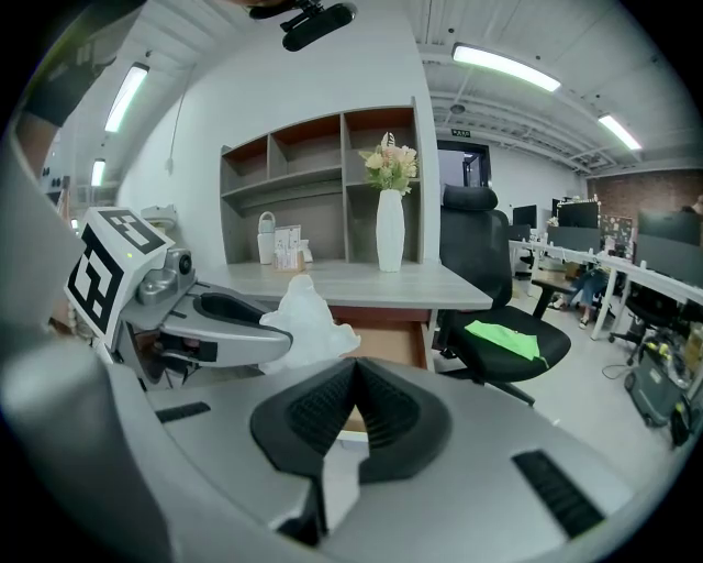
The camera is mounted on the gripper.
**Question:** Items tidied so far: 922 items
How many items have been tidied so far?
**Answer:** So far, 922 items have been tidied.

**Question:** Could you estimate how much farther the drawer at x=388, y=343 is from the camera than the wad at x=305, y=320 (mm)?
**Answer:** 198

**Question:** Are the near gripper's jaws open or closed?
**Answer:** Nearly closed, tips together

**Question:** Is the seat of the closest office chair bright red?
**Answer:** No, the seat of the closest office chair is black.

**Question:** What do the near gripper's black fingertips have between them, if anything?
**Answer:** The near gripper's black fingertips don't appear to be holding anything.

